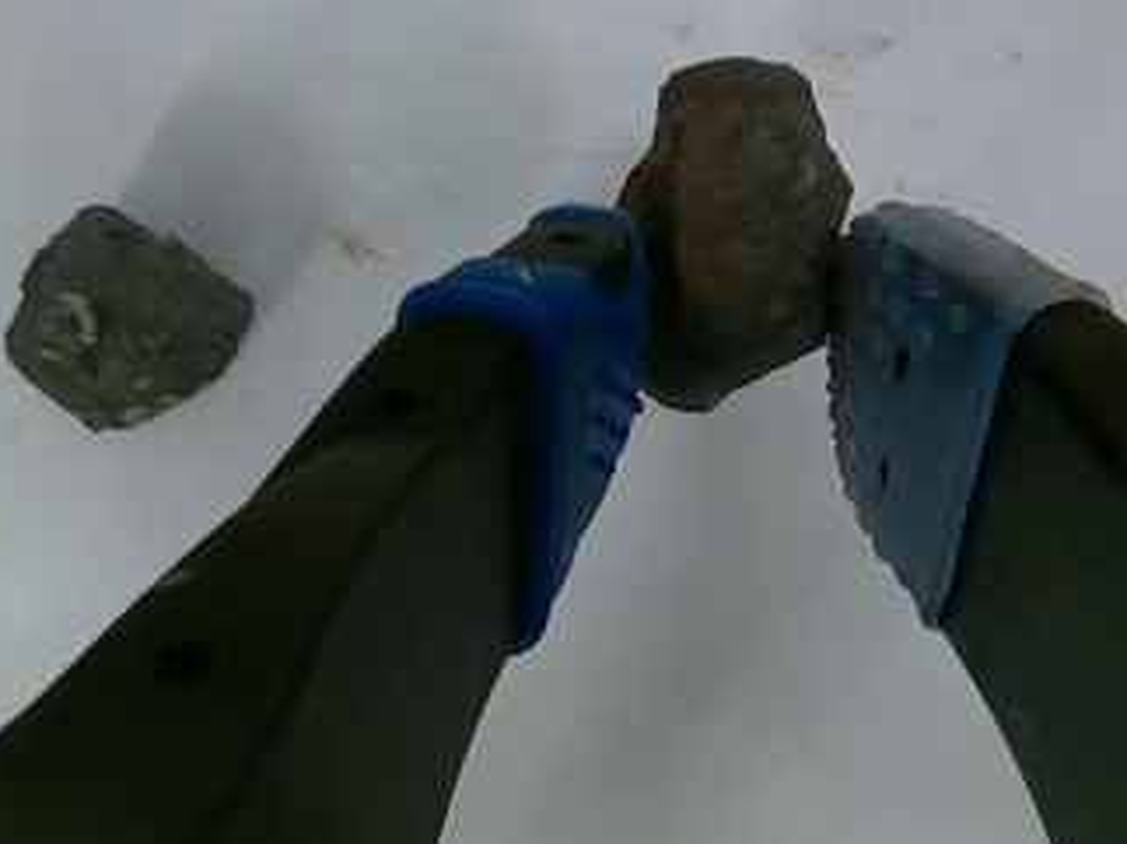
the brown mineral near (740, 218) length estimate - 1.3 inches
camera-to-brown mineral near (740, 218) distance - 5.3 inches
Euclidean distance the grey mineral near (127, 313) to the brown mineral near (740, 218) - 2.4 inches
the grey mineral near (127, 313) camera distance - 5.3 inches
